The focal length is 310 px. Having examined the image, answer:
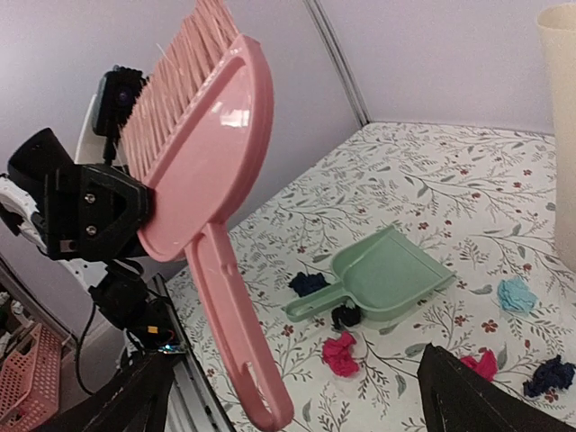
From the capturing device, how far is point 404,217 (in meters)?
0.468

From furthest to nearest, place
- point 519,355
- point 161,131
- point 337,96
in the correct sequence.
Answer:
point 337,96 → point 519,355 → point 161,131

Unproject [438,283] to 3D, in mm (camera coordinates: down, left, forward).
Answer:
(81, -176, 326)

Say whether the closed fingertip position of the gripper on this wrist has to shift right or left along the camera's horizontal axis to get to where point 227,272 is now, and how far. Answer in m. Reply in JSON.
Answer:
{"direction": "left", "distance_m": 0.022}

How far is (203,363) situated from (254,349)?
380 millimetres

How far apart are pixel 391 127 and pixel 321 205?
32.9cm

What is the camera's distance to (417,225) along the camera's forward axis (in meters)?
0.438

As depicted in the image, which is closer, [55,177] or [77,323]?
[55,177]

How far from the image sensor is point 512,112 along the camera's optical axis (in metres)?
0.497

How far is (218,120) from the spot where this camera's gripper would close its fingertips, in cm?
9.1

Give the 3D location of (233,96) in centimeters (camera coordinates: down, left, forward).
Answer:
(-4.0, 1.9, 9.9)

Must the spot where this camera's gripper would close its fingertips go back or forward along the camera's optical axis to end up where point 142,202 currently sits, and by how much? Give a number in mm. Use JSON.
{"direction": "forward", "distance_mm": 52}

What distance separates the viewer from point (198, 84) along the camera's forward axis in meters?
0.114

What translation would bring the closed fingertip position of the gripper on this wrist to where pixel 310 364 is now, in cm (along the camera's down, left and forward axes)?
(12.7, -2.5, 24.2)

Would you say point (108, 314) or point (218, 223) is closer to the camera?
point (218, 223)

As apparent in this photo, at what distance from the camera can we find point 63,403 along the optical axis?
0.437 m

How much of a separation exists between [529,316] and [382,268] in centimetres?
20.8

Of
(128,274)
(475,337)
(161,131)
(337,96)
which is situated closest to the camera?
(161,131)

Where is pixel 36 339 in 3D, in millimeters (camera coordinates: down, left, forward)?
(299, 601, 514)

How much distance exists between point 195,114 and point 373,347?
0.308 m

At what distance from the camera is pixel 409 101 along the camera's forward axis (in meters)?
0.718

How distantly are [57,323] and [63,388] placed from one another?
0.168 meters

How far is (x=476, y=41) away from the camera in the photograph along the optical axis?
46.7 cm

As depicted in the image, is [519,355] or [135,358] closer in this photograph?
[519,355]

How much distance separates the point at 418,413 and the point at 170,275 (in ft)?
2.073

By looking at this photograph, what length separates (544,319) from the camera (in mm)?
229

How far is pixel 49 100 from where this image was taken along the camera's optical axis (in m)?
0.477
